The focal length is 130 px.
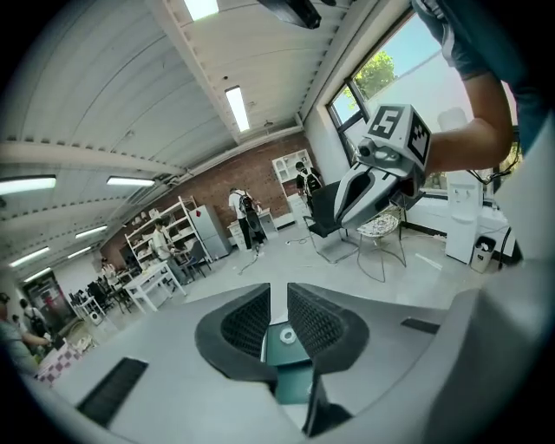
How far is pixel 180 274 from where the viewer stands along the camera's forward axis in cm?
365.7

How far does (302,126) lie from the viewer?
4515 millimetres

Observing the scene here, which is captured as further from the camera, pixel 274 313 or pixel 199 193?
pixel 199 193

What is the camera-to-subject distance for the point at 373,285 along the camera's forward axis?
4.831 feet

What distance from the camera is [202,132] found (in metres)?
3.157

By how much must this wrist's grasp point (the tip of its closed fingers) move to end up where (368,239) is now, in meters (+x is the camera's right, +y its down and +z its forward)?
(1.931, 0.376, 2.379)

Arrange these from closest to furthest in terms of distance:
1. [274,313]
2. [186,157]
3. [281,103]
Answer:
[274,313] < [281,103] < [186,157]

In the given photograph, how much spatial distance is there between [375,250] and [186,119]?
5.042 metres

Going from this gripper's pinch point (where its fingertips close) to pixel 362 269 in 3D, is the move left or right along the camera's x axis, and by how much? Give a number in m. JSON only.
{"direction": "right", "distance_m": 1.372}

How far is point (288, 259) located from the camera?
121.24 inches

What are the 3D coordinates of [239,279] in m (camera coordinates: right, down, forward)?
(-0.929, 1.455, 2.955)

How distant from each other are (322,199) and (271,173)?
3781 mm

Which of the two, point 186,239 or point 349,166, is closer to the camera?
point 349,166

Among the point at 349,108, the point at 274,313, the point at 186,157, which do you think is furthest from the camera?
the point at 186,157

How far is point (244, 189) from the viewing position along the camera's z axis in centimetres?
531.4

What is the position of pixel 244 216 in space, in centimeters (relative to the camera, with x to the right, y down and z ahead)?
(-107.8, -11.6, 419.0)

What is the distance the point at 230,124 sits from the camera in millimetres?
3119

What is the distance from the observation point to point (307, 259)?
9.095 feet

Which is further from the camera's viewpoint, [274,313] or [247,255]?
[247,255]

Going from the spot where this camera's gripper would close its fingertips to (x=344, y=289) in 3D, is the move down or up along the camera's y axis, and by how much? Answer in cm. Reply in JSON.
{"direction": "down", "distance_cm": 95.9}

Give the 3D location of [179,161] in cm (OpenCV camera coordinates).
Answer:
(-370.0, -220.0, 403.2)

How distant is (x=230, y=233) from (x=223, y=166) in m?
2.868

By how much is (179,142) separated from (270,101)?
293.5 centimetres

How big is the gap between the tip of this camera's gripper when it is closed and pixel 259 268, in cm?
330.7

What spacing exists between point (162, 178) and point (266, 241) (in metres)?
4.988

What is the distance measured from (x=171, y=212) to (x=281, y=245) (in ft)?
15.982

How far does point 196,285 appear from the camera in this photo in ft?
10.767
